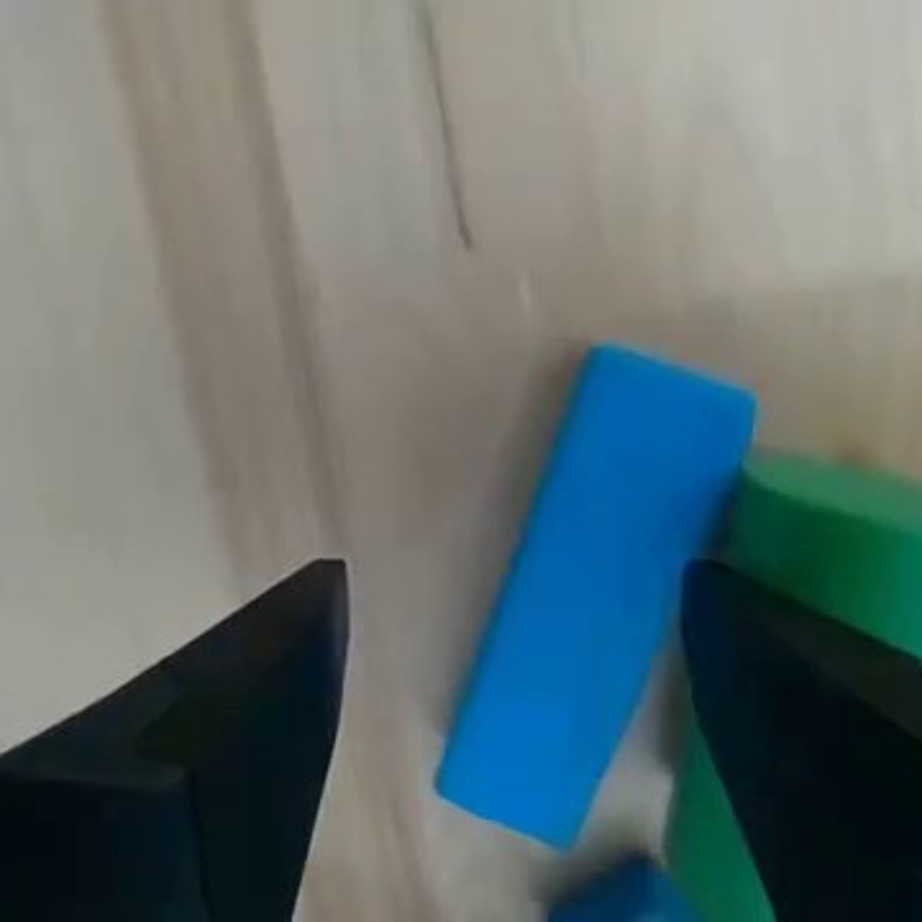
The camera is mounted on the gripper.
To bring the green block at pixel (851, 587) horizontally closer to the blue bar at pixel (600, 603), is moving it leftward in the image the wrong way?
no

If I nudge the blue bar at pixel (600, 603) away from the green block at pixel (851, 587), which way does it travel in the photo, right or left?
left

